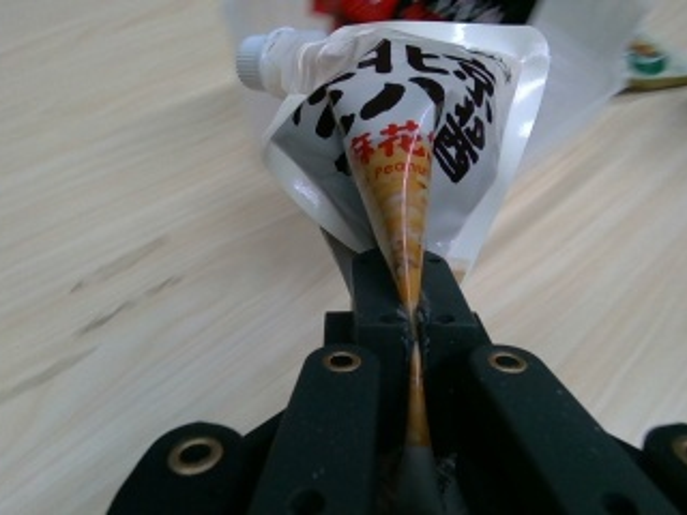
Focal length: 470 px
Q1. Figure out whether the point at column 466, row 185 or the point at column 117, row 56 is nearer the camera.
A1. the point at column 466, row 185

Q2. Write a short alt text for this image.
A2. Black robotic gripper squeezing a white drink pouch over a light wooden surface.

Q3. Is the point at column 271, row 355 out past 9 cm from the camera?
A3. yep

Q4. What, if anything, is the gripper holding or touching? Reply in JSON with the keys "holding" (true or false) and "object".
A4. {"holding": true, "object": "white spouted pouch with black and red lettering"}

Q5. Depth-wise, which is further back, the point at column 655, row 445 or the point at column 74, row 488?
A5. the point at column 74, row 488

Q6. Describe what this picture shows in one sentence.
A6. A black gripper pinches a shiny white spouted pouch with black and red Asian characters above a pale wood-grain surface, with other blurry items in the background.

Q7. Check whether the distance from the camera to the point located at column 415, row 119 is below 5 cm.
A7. nope

